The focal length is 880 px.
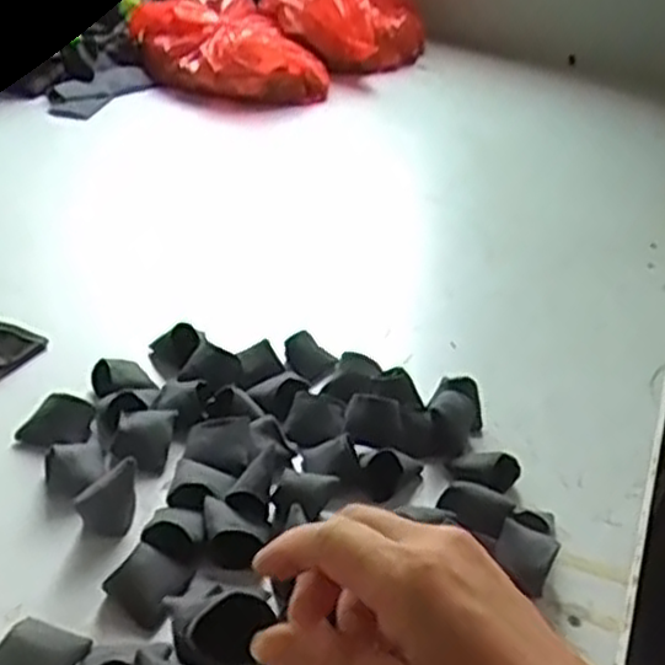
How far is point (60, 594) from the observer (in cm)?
48.5

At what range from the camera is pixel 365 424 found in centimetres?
58.7

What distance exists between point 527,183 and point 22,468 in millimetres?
572

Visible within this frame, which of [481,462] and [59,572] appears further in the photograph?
[481,462]

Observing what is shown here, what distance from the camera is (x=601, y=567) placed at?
0.519 m

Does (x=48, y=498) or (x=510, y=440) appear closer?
(x=48, y=498)

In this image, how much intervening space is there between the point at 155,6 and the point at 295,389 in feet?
2.375

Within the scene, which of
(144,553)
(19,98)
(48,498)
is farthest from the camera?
(19,98)

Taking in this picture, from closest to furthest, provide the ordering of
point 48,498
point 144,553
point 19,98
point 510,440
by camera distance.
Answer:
point 144,553 → point 48,498 → point 510,440 → point 19,98

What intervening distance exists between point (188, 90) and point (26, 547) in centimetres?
71.3

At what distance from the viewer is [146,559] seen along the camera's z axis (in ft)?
1.589

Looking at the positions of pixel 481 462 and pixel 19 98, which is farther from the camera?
pixel 19 98

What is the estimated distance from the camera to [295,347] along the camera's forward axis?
64.9 centimetres

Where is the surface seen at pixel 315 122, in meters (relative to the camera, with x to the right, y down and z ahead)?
(-0.019, -0.246, 1.041)

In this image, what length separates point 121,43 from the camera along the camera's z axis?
113.9 cm

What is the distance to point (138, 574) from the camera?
18.93 inches

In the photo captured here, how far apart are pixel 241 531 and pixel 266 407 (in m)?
0.119

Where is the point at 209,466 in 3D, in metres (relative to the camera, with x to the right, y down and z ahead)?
(-0.076, 0.084, 0.551)

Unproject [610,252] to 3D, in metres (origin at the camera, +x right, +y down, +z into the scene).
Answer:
(0.267, -0.077, 0.831)

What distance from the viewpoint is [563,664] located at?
0.269m

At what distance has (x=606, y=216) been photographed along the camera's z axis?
2.762 feet

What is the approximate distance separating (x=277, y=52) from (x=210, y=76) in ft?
0.283

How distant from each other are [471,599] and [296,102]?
913mm
